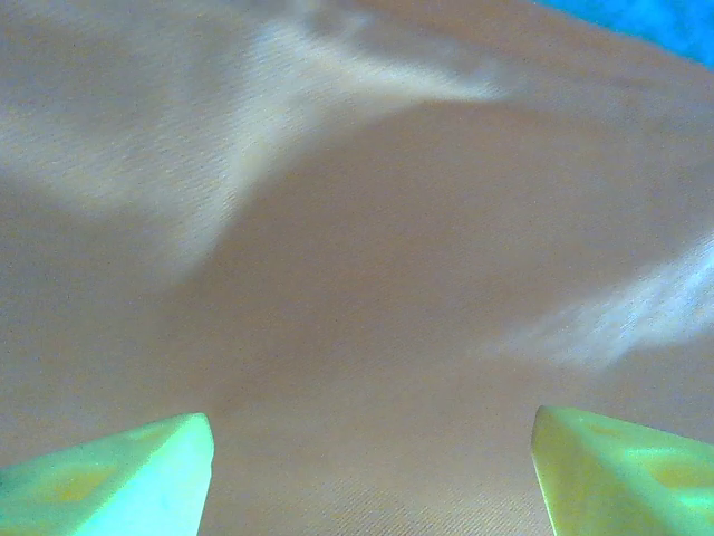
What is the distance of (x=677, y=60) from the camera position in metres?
0.191

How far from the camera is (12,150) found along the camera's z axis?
0.424ft

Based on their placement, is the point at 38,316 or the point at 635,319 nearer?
the point at 38,316

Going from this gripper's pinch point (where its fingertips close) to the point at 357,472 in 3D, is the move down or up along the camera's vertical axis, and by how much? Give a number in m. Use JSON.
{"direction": "down", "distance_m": 0.040}

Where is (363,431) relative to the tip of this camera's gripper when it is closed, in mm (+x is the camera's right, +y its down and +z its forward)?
(-1, 25, 67)

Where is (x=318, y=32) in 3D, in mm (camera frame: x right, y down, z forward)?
(-15, -82, 151)

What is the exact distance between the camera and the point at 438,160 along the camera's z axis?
0.538 ft

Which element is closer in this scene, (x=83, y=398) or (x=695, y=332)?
(x=83, y=398)

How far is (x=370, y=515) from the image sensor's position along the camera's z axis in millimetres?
162

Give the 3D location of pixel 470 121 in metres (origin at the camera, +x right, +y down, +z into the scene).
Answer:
(0.041, -0.056, 0.167)

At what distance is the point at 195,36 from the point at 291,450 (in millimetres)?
143

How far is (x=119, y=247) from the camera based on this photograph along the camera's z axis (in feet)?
0.451

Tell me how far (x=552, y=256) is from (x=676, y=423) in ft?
0.339

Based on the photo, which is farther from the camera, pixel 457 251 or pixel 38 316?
pixel 457 251

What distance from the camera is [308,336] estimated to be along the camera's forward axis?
0.505 ft

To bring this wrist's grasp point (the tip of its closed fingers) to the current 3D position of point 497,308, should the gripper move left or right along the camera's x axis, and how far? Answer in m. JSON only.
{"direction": "right", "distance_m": 0.052}

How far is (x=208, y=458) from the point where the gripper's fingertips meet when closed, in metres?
0.035

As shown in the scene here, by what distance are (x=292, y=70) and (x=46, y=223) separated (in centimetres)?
9.2

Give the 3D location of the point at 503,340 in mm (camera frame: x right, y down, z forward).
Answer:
(56, 28, 174)

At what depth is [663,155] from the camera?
191 mm

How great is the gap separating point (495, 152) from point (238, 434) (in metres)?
0.141

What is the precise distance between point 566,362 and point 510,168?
0.084m

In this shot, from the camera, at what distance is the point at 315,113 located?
0.152m

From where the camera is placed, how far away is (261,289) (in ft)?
0.490

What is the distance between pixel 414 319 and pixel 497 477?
0.075m
